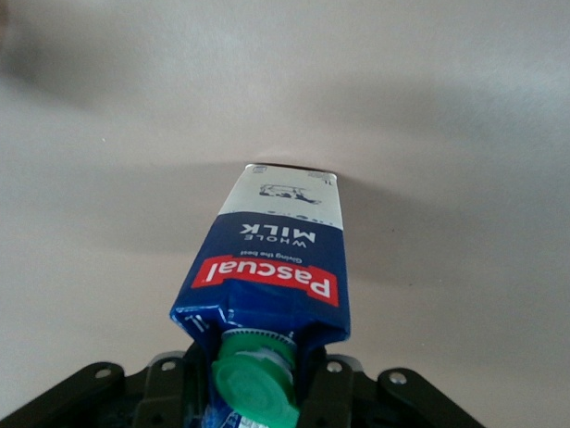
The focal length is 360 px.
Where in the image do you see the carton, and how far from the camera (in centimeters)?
(273, 267), 13.7 centimeters

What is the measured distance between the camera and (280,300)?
0.400 ft

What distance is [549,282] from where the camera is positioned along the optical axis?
1.036 feet

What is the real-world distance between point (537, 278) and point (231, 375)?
0.312 metres

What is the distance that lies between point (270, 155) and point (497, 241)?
0.683ft

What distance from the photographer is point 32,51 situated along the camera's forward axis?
0.285 m

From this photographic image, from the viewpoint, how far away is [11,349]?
1.303 feet

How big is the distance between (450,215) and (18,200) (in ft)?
1.280

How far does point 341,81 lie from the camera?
0.274 meters

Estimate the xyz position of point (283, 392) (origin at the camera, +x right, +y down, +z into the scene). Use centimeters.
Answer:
(0.0, 5.8, 11.6)

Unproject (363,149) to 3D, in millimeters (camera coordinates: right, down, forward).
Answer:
(63, -52, 290)

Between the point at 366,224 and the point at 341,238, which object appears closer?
the point at 341,238

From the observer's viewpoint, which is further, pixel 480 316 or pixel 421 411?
pixel 480 316

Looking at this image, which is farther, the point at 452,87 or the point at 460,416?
the point at 452,87

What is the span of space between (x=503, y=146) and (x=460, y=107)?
4.8cm

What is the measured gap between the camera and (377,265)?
1.064 feet

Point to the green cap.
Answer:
(254, 388)

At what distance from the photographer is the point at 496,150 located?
0.282 meters

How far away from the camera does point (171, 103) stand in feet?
0.952
